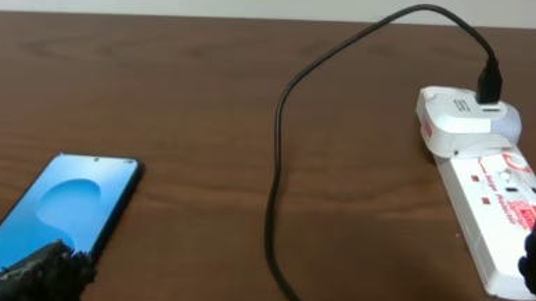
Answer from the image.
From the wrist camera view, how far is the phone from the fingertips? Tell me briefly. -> Something like 27.7 cm.
